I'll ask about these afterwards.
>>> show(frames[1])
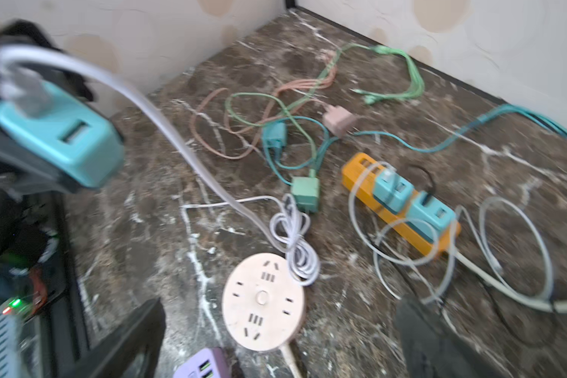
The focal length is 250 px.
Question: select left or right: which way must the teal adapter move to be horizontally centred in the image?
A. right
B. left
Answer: A. right

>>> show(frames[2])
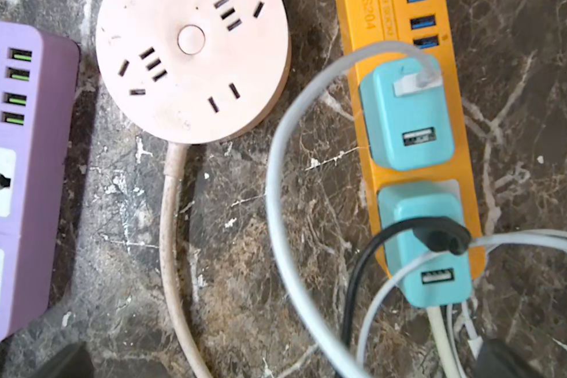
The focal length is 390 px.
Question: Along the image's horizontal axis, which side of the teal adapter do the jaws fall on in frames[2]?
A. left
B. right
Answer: A. left

